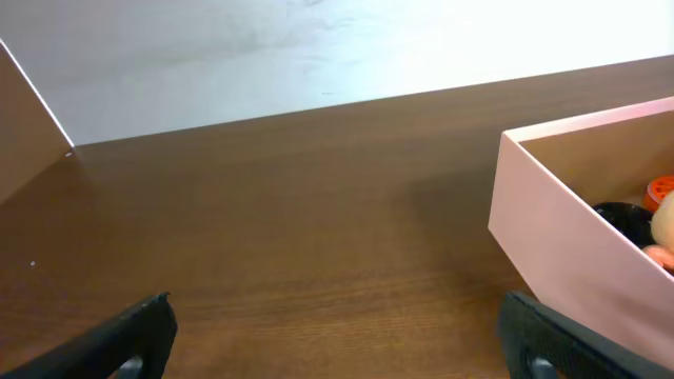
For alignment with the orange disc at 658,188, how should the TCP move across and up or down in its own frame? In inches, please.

Move the gripper 11.0 in to the right and 2.2 in down.

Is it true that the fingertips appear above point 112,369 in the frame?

Yes.

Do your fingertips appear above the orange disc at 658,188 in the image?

No.

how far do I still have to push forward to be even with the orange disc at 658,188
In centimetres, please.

Roughly 19.6 cm ahead of the tips.

